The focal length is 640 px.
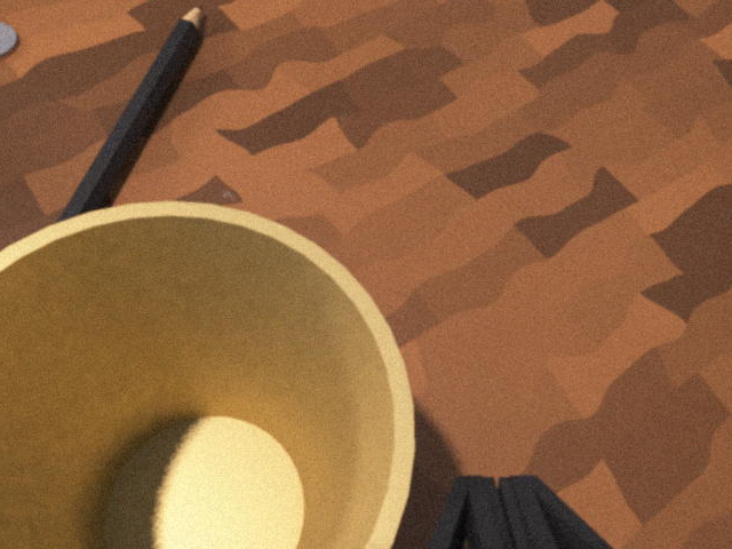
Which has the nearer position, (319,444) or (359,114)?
(319,444)

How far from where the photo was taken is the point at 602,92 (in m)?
0.257

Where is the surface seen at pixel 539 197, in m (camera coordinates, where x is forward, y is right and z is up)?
(0.226, 0.061, 0.027)

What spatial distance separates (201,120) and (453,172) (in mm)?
91

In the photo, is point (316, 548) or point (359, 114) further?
point (359, 114)

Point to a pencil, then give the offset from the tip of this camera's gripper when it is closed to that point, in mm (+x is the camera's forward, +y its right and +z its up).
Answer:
(133, 119), offset (109, -98, 87)

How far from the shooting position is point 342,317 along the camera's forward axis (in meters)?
0.111

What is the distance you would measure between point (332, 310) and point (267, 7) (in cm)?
18.9

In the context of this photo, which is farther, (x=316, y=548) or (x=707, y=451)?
(x=707, y=451)

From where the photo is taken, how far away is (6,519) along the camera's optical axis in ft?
0.372

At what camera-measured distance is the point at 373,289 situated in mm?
200

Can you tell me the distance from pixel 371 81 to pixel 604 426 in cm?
14.8

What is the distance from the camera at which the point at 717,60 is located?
0.275 meters

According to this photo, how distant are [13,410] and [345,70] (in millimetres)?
175

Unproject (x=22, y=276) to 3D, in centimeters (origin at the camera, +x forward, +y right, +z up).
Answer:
(10.6, -5.7, 0.0)

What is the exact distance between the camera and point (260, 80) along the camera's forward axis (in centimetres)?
23.9

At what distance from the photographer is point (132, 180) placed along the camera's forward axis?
21.1cm

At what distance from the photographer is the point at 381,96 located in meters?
0.242

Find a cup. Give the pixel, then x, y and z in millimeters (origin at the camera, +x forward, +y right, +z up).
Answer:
[150, 395], at (153, -51, -29)
